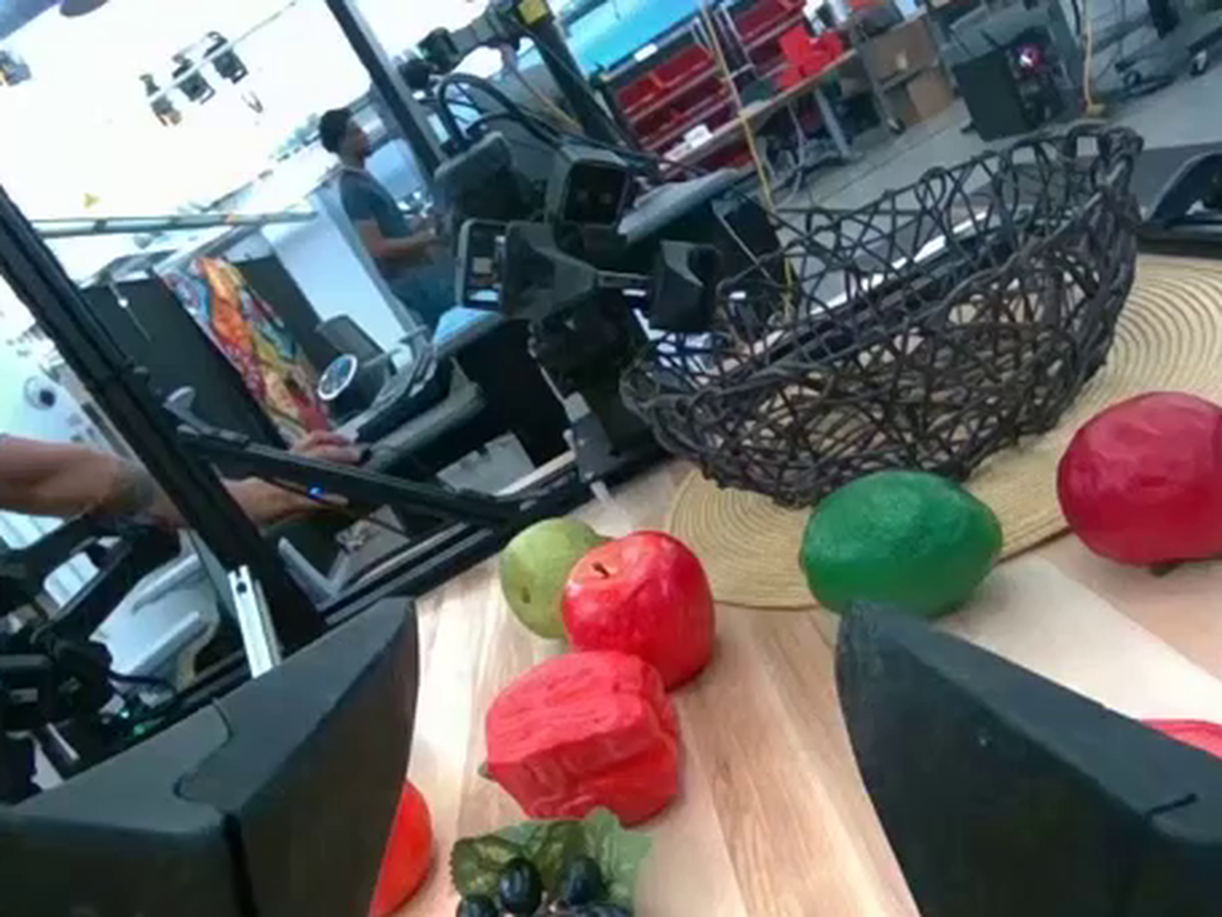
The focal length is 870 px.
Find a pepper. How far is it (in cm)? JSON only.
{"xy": [580, 725], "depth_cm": 34.8}
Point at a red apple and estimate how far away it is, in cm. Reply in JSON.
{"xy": [639, 601], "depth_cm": 40.2}
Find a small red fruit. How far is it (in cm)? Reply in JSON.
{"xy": [1164, 467], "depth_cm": 30.1}
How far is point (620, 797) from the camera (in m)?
0.34
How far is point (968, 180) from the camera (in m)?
0.58
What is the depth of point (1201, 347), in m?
0.41
